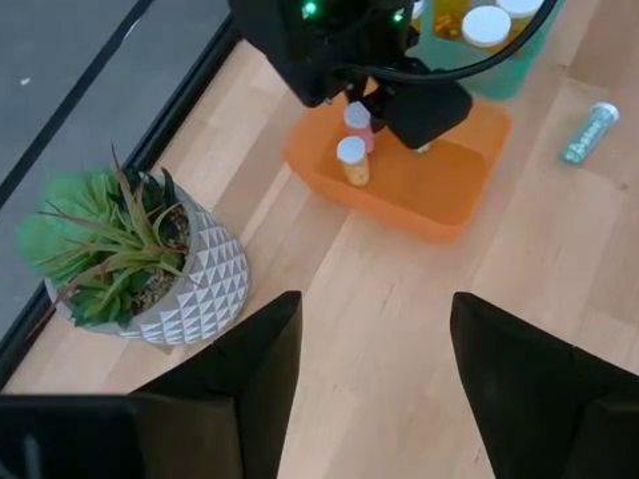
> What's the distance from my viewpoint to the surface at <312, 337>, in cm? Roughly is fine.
41 cm
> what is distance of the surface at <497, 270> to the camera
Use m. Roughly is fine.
0.40 m
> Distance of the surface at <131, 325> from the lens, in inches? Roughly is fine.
13 in
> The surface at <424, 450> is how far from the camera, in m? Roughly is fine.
0.36 m
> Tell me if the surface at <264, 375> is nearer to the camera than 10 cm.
Yes
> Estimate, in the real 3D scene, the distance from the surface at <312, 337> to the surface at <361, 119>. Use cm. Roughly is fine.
21 cm
